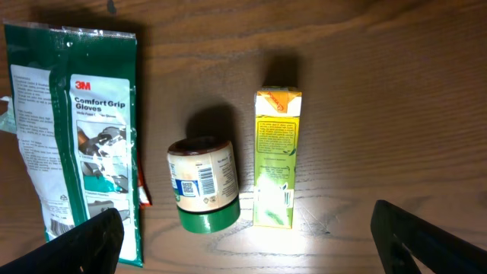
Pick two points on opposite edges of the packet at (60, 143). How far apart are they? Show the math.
Physical size ≈ 13.3 cm
Edge pixels: (19, 145), (135, 142)
Size in pixels = sqrt((135 - 19)^2 + (145 - 142)^2) = 116 px
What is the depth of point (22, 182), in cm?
34.1
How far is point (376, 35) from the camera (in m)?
0.233
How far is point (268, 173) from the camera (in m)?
0.225
